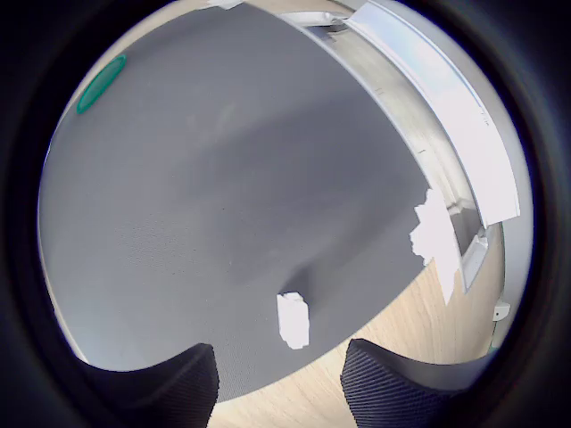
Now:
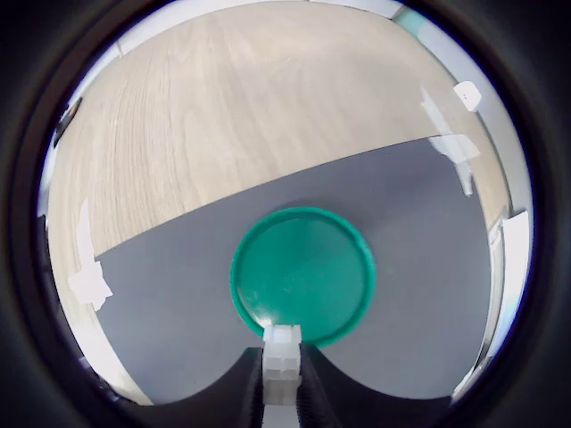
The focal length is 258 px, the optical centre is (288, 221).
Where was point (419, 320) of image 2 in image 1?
[152, 63]
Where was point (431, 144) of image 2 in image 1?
[198, 9]
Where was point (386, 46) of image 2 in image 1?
out of view
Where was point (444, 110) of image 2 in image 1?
out of view
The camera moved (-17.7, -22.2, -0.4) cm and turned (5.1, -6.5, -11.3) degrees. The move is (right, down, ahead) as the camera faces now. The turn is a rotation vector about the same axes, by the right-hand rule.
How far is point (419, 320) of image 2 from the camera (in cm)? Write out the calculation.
Match in image 1: (152, 63)
Lens distortion: too large to triangulate
Depth by eye ≈ 15.3 cm
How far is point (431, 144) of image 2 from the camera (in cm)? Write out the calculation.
Match in image 1: (198, 9)
Lens distortion: too large to triangulate
Depth by eye ≈ 18.1 cm
